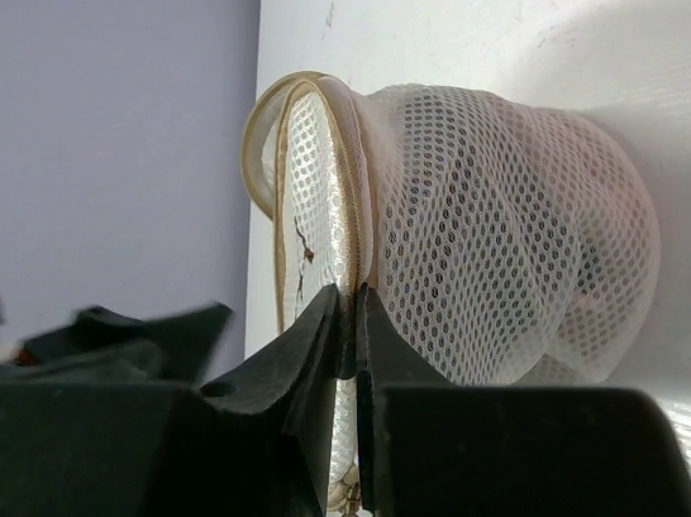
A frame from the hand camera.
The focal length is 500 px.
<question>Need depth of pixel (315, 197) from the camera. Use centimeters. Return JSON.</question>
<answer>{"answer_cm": 16.2}</answer>
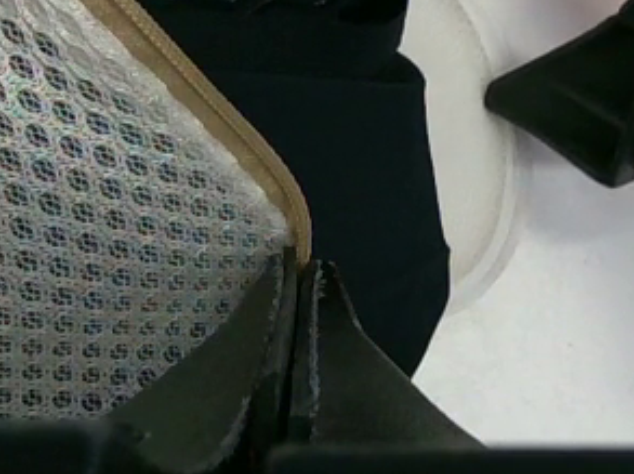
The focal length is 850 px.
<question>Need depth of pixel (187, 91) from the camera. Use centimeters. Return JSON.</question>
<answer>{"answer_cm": 13.6}</answer>
